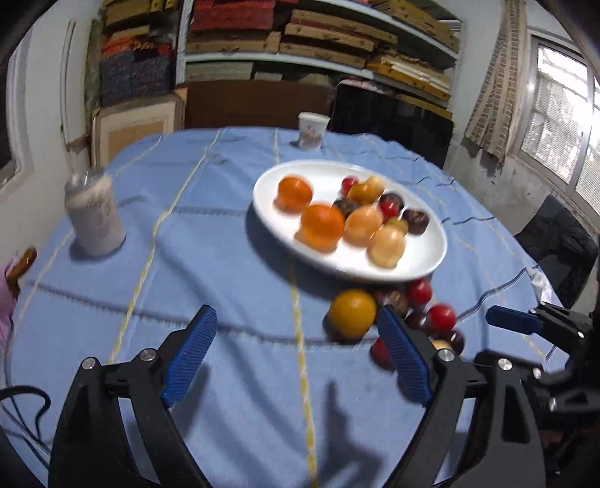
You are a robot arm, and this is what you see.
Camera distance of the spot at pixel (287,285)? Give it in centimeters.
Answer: About 21.3 centimeters
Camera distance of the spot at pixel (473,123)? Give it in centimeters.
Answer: About 109.5 centimeters
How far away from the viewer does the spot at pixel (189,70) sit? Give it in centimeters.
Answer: About 93.0 centimeters
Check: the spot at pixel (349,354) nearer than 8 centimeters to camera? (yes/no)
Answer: No
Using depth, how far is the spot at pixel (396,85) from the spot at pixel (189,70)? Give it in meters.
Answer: About 1.306 meters
